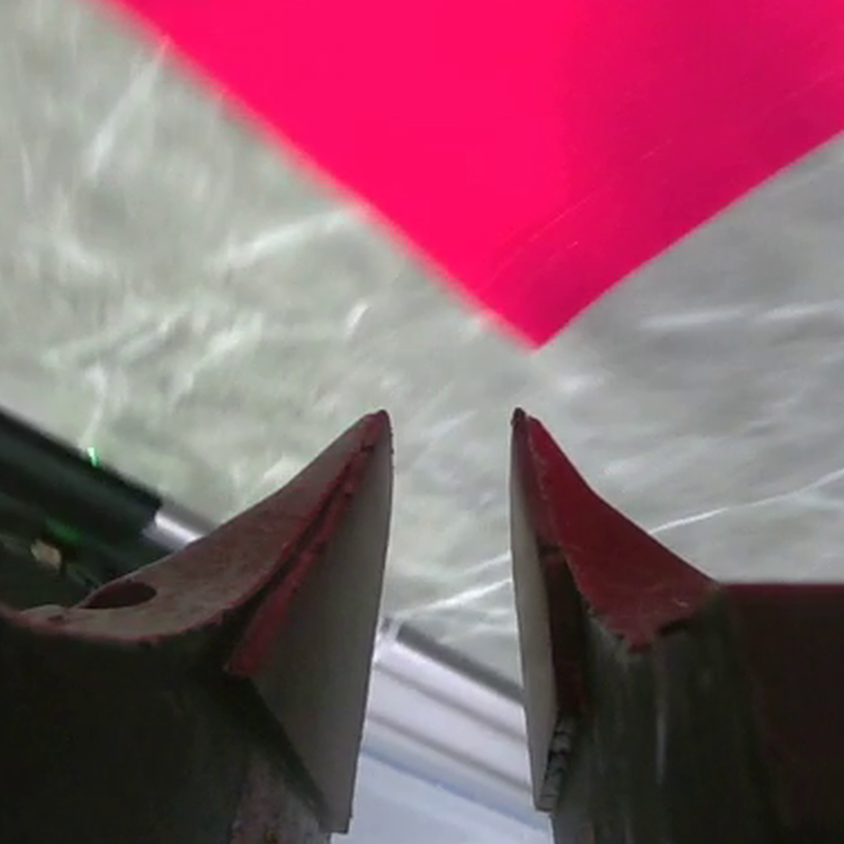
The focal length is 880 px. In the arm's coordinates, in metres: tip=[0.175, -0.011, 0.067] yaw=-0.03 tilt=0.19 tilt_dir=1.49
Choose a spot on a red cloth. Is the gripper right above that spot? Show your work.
Red cloth: pixel (547, 23)
Where the gripper would land: (454, 235)
Error right in the picture ~ 0.019 m
Error up in the picture ~ 0.048 m
Picture right, in the arm's axes = (cos(yaw), sin(yaw)) = (cos(-0.03), sin(-0.03)) = (1.000, -0.030)
Picture up, in the arm's axes = (-sin(yaw), cos(yaw)) = (0.030, 1.000)
Move = error right * picture right + error up * picture up = 0.019 * (1.000, -0.030) + 0.048 * (0.030, 1.000) = (0.020, 0.047) m
New position = tip + move = (0.175, -0.011) + (0.020, 0.047) = (0.195, 0.036) m
Distance to move = sqrt(0.020**2 + 0.047**2) = 0.051 m
Lined up (within 0.02 m)? 0.051 >= 0.02, so no
